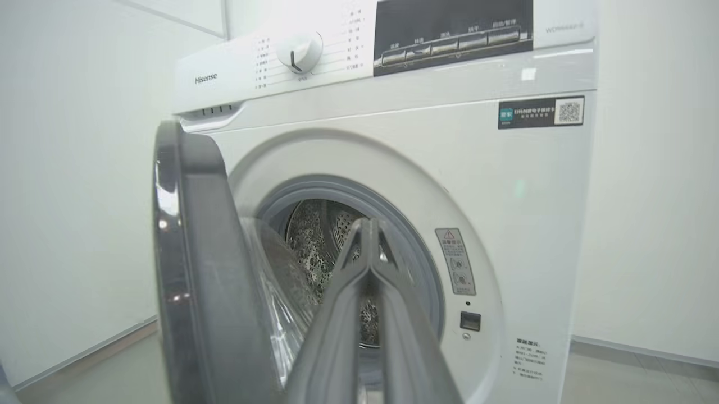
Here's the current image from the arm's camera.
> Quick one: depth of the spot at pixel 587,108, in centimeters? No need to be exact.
Close to 20 cm.
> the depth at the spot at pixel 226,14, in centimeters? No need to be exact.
It's roughly 109 cm from the lens.
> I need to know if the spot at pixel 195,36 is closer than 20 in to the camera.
no
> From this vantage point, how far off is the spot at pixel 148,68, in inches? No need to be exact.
Its depth is about 35 in.
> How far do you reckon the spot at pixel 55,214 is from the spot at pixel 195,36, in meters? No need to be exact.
My estimate is 0.76 m.
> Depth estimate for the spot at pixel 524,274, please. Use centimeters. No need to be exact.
Approximately 25 cm.
